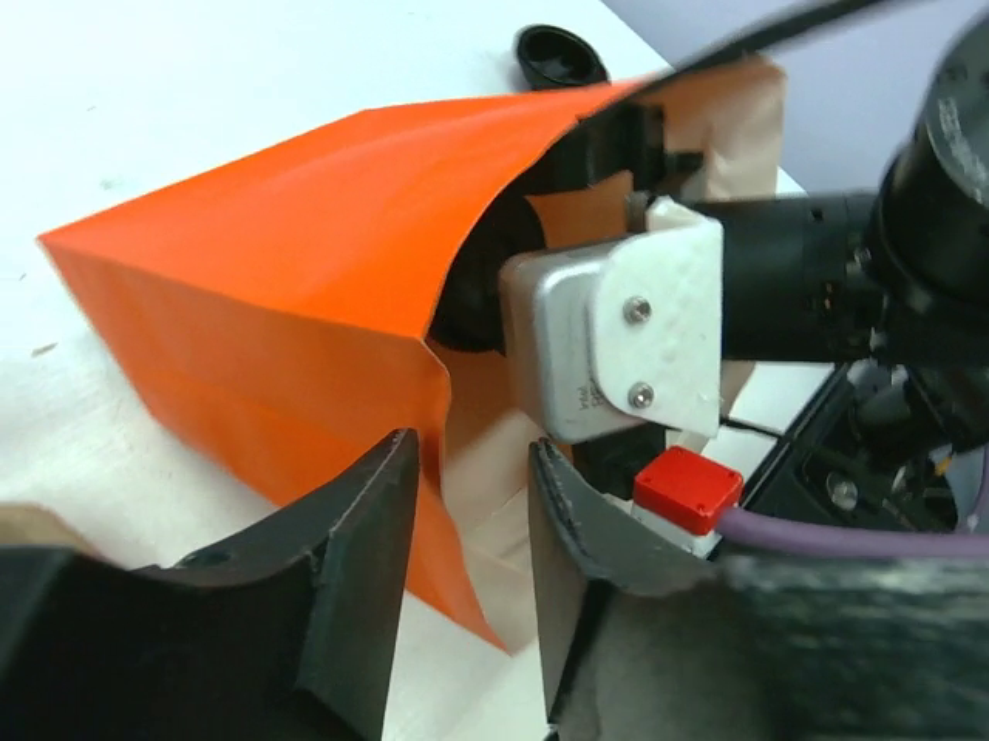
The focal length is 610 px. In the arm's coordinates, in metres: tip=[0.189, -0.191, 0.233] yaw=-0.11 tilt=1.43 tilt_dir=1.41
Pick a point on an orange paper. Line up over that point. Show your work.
Orange paper: at (258, 294)
Spot straight below the gripper: (451, 471)
Offset right in the image ~ -0.060 m
Offset up in the image ~ 0.048 m
Image right, in the arm's axes = (cos(yaw), sin(yaw)) = (cos(-0.11), sin(-0.11)) = (0.994, -0.110)
Image up, in the arm's axes = (-sin(yaw), cos(yaw)) = (0.110, 0.994)
Move = offset right * image right + offset up * image up = -0.060 * (0.994, -0.110) + 0.048 * (0.110, 0.994) = (-0.054, 0.054) m
New position = tip + move = (0.189, -0.191) + (-0.054, 0.054) = (0.135, -0.137) m
Distance to move = sqrt((-0.054)**2 + 0.054**2) = 0.076 m
Lined up before moving (within 0.02 m)? 0.076 >= 0.02, so no
